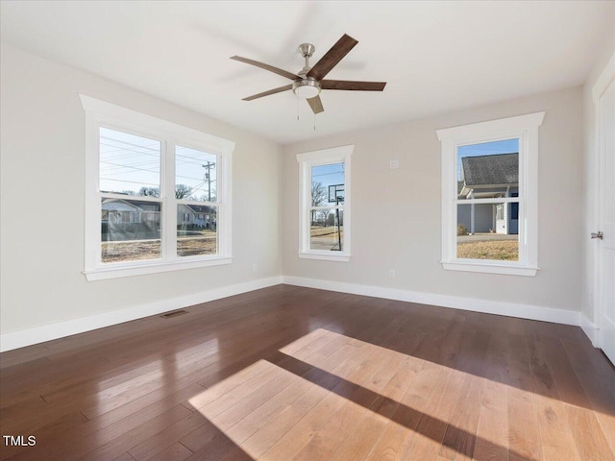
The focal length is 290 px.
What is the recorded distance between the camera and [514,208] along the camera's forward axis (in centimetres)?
363

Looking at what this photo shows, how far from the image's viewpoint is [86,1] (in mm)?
2066

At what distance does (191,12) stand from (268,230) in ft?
11.7

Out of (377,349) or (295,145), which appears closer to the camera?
(377,349)

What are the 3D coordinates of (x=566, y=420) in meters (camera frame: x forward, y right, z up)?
(1.66, 1.49, -1.09)

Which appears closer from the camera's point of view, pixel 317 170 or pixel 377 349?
pixel 377 349

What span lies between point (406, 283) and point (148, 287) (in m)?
3.52

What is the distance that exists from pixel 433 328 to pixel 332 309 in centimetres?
127

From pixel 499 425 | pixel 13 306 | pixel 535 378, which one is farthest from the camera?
pixel 13 306

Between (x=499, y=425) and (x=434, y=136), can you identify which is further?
(x=434, y=136)

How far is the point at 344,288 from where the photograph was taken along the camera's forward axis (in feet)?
15.9

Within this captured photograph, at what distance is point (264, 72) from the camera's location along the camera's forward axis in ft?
9.60

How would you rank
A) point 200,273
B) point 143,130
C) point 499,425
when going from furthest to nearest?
point 200,273 > point 143,130 > point 499,425

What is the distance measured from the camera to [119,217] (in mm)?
3342

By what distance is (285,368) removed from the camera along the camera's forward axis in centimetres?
228

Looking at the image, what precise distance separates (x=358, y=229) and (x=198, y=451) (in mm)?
3756

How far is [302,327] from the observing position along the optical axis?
125 inches

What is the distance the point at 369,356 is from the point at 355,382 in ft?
1.47

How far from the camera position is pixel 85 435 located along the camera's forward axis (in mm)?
1532

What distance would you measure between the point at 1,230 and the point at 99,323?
124cm

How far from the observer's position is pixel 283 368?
7.47 ft

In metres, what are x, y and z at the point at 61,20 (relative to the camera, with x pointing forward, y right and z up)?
(2.25, -1.92, 1.64)

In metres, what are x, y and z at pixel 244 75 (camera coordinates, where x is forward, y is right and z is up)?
(3.00, -0.65, 1.61)
